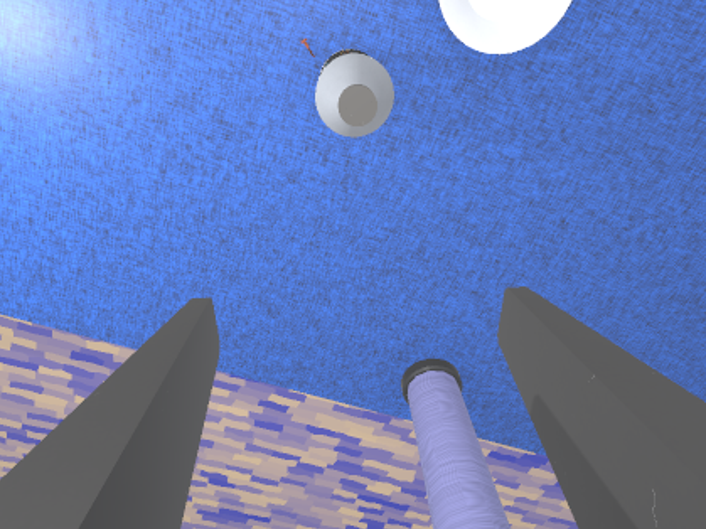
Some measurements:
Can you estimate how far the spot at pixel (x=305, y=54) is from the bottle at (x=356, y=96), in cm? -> 19.2 cm
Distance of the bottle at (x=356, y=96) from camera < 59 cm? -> yes
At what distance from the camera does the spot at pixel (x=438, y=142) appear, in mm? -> 552 mm
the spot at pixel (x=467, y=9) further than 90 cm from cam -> no
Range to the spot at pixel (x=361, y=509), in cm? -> 185.3 cm
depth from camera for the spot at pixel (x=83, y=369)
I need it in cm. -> 149.4 cm
